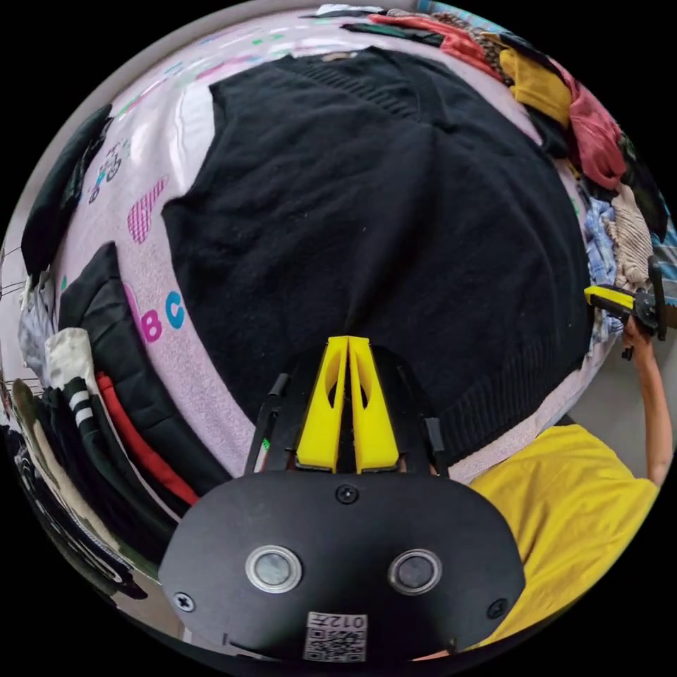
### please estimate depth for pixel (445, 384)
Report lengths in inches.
7.1 inches.

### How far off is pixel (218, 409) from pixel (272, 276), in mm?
152 millimeters.

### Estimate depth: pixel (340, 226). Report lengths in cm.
15.2 centimeters.

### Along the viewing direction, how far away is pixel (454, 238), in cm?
15.6 centimeters.

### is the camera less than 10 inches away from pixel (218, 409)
Yes.

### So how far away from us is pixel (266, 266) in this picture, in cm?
15.5 centimeters.

